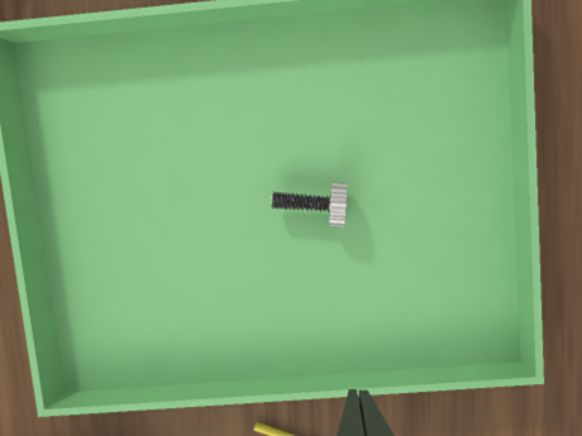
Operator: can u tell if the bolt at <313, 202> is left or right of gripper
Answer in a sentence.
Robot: For alignment with the bolt at <313, 202>, the direction of travel is left.
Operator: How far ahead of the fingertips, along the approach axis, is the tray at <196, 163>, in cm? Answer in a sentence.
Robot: To be level with the tray at <196, 163>, the gripper must still advance 9.8 cm.
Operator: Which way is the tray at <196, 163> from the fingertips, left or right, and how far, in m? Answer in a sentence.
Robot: The lateral offset of the tray at <196, 163> from the gripper fingertips is 0.066 m left.
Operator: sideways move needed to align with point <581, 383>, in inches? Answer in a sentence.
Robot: Centering the tool tip on point <581, 383> calls for a sideways translation of 4.3 in right.
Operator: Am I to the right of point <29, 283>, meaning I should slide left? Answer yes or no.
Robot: Yes.
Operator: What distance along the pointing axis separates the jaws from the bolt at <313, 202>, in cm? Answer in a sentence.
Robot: The approach-axis offset between the TCP and the bolt at <313, 202> is 8.5 cm.
